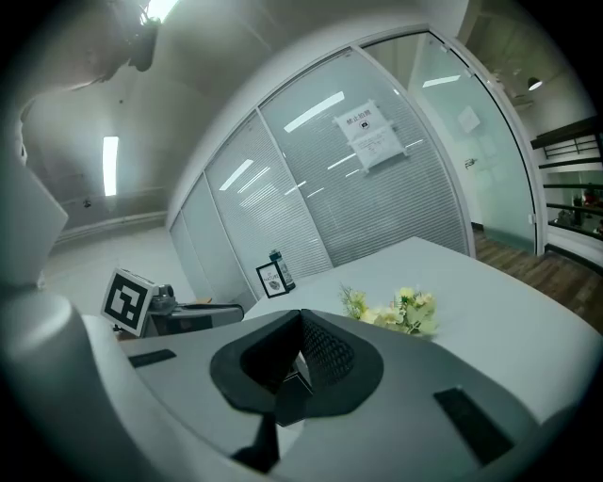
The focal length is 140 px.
[request] What's the distance to the surface at (186, 280) from the camera position? Tell me briefly.
[reply] The estimated depth of the surface at (186, 280) from the camera is 9.0 feet.
[request] What's the distance to the surface at (229, 162) from the camera position? Tell me briefly.
[reply] The estimated depth of the surface at (229, 162) from the camera is 4.7 feet.
[request] What's the distance to the surface at (432, 251) from the camera position? Tell me briefly.
[reply] The estimated depth of the surface at (432, 251) from the camera is 1.5 feet.
[request] What's the distance to the surface at (383, 317) from the camera position? Tell me briefly.
[reply] The estimated depth of the surface at (383, 317) from the camera is 0.7 feet.
[request] What's the distance to the surface at (252, 171) from the camera position? Tell me briefly.
[reply] The estimated depth of the surface at (252, 171) from the camera is 4.3 feet.
[request] What's the distance to the surface at (175, 223) from the camera position? Tell me briefly.
[reply] The estimated depth of the surface at (175, 223) from the camera is 8.0 feet.
[request] Tell me the distance from the viewpoint to the surface at (362, 151). Tell me briefly.
[reply] Measured from the camera, the surface at (362, 151) is 2.9 feet away.
[request] How far is the surface at (229, 162) from the surface at (186, 280)? Tell me briefly.
[reply] As the crow flies, the surface at (229, 162) to the surface at (186, 280) is 9.6 feet.
